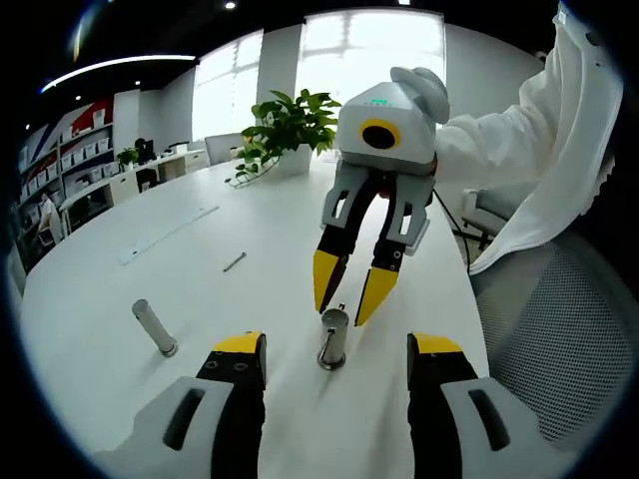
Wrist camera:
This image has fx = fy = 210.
Operator: Need to know the nearer one: point column 171, row 315 or point column 293, row 400.
Robot: point column 293, row 400
Operator: Which of these is closer to the viewer: point column 263, row 128 or point column 323, row 73?
Robot: point column 263, row 128
Operator: Point column 276, row 86 is it farther from camera than point column 395, row 399? Answer yes or no.
Robot: Yes
Operator: Estimate the real-world distance between point column 263, row 128 and point column 323, row 73. Give it in meters. Just the number.
Robot: 2.062
